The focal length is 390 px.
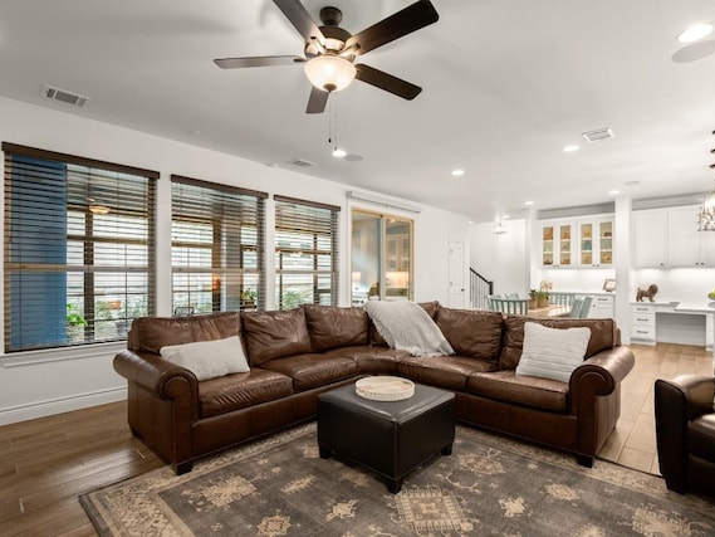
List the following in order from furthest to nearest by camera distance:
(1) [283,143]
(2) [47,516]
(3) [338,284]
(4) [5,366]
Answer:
(3) [338,284] > (1) [283,143] > (4) [5,366] > (2) [47,516]

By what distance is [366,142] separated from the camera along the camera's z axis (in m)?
4.22

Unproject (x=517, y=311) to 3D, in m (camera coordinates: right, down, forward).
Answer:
(2.21, 0.59, 5.30)

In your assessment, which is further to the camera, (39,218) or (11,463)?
(39,218)

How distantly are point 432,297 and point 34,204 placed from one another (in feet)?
20.9

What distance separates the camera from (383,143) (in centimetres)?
426

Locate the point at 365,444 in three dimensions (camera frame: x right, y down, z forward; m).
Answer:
(0.05, 1.04, 2.27)

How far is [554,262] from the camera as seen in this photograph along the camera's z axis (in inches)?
318

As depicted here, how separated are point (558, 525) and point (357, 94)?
3.08m

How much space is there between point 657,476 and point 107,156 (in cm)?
505

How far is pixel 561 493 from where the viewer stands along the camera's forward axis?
215 cm

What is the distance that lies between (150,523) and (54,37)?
112 inches

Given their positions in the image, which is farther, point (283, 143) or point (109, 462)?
point (283, 143)

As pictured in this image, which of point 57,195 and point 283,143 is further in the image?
point 283,143

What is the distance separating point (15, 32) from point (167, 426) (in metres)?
2.57

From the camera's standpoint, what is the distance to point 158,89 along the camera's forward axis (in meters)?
3.06

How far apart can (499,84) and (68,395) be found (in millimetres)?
4554

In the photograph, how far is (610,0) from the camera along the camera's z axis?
6.59 feet

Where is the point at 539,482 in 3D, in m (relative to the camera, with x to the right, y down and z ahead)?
(1.08, 1.26, 2.27)

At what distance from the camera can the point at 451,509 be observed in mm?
1994

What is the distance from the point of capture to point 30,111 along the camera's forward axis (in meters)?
3.35

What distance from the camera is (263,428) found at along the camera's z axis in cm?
281

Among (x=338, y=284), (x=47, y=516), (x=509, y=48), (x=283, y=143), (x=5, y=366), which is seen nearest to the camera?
(x=47, y=516)
